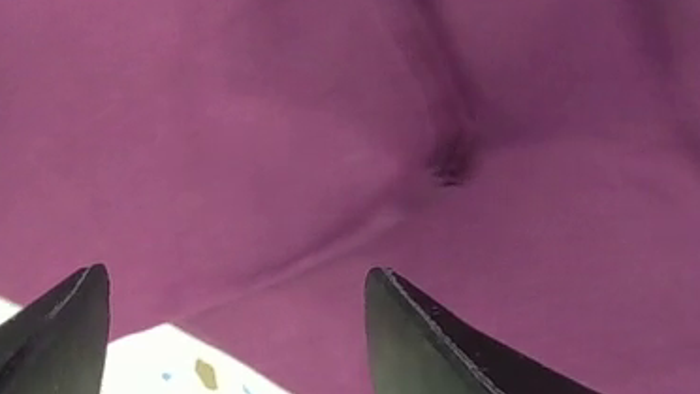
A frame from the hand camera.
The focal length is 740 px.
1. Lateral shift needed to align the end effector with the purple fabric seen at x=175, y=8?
Estimate: 0.016 m to the left.
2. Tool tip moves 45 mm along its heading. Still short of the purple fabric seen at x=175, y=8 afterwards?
Yes
